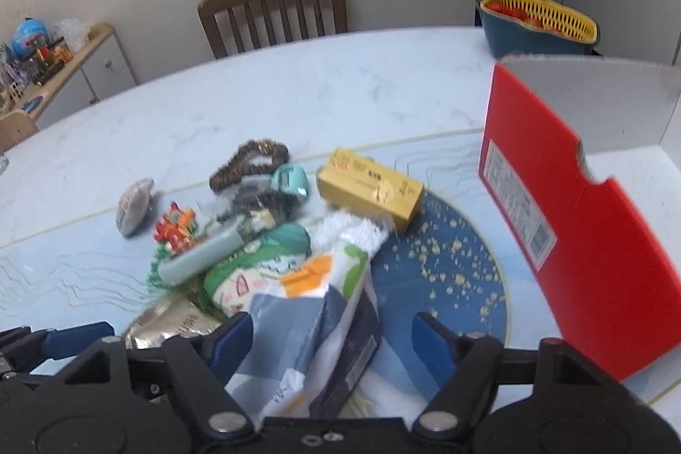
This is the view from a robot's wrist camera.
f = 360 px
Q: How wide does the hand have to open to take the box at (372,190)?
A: 0.039m
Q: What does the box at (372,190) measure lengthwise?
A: 0.074m
